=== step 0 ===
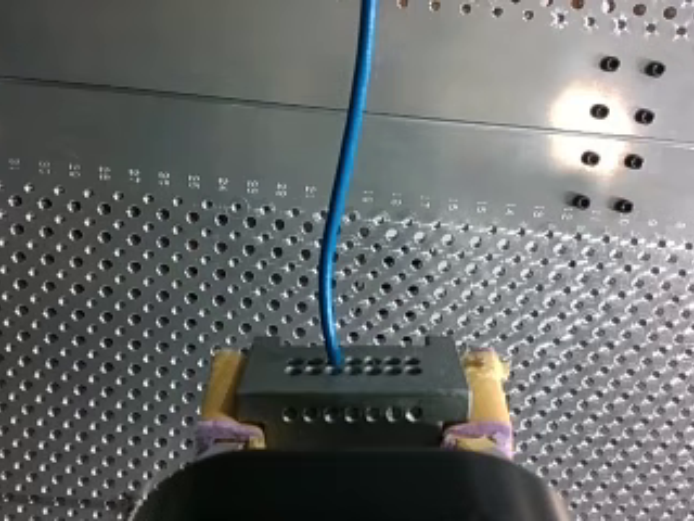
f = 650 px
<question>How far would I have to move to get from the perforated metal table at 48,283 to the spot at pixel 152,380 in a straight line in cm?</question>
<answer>Around 10.3 cm, point to point.</answer>
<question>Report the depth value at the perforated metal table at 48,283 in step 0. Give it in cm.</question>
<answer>Depth: 46.9 cm.</answer>
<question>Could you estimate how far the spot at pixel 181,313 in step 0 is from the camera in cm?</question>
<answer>47.4 cm, roughly.</answer>
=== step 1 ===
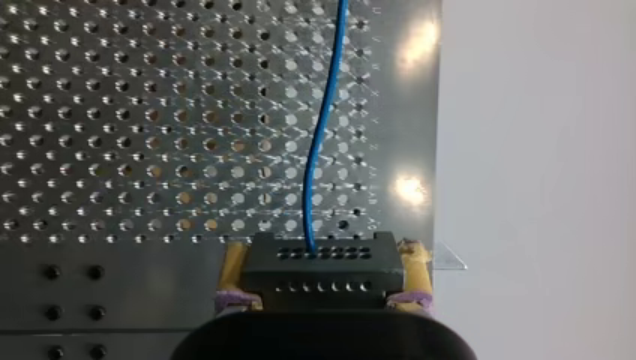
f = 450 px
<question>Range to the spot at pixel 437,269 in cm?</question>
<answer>About 37.5 cm.</answer>
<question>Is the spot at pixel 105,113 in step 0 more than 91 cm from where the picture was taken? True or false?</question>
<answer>false</answer>
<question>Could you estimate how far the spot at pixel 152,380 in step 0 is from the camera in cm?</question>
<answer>It's 49.2 cm away.</answer>
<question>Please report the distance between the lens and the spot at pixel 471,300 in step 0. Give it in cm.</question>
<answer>It's roughly 47.3 cm from the lens.</answer>
